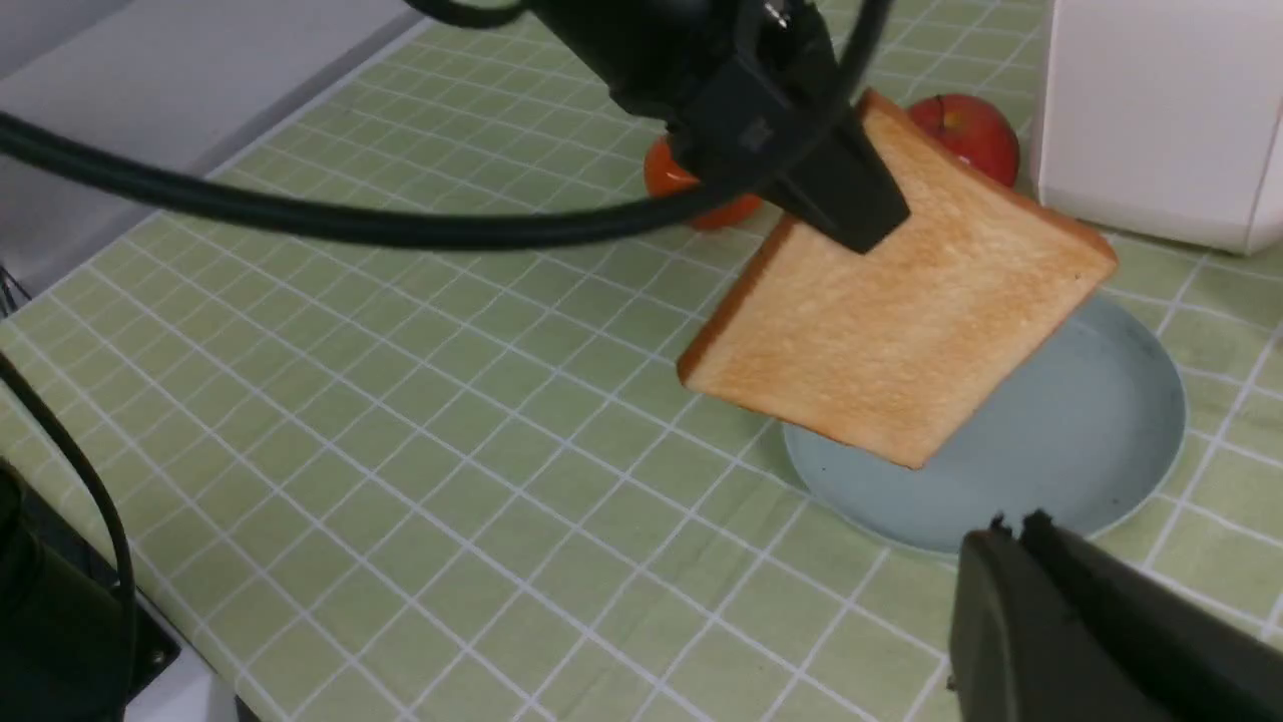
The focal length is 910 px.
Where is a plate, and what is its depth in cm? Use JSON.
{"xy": [1066, 447], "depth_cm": 43.4}
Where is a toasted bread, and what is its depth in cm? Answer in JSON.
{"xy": [857, 344], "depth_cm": 31.9}
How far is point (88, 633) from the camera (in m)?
0.44
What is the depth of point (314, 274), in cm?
74.5
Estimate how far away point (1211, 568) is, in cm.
37.8
